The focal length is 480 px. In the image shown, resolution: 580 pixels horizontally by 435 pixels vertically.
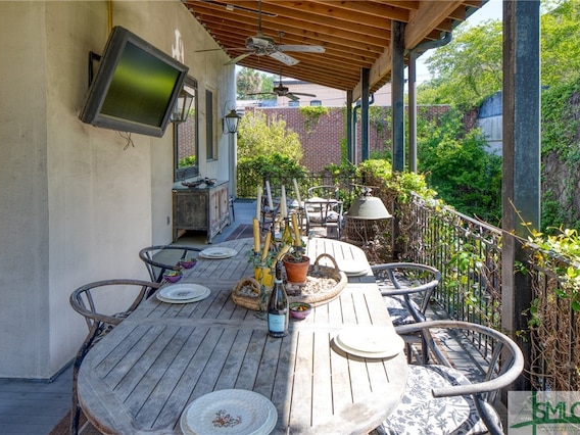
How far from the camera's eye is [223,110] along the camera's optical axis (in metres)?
10.3

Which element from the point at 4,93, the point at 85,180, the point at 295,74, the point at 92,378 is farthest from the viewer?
the point at 295,74

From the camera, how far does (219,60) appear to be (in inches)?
394

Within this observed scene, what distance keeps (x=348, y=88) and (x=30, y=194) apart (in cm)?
1014

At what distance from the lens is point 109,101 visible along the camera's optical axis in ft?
10.4

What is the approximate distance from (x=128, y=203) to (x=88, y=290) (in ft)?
5.12

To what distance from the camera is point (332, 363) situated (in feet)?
5.18

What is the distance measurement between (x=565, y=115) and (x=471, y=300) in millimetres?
7518

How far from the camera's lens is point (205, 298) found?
226 centimetres

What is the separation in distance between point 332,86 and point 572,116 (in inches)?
210

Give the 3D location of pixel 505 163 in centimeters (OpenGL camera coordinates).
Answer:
(115, 29, -255)

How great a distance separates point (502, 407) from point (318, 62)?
7.60m

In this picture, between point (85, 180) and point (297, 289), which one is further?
point (85, 180)

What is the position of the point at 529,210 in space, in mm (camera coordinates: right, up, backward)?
(1223, 34, -2450)

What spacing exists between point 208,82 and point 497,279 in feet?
23.6

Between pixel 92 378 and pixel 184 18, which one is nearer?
pixel 92 378

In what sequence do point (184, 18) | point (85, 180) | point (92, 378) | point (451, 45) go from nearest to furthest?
point (92, 378), point (85, 180), point (184, 18), point (451, 45)

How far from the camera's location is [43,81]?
2675 millimetres

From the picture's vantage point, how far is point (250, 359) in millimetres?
1600

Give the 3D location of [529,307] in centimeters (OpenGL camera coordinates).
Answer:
(122, -46, -244)

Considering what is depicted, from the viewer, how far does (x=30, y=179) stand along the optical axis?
270cm

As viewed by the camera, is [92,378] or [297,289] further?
[297,289]

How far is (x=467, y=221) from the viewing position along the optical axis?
11.5 feet
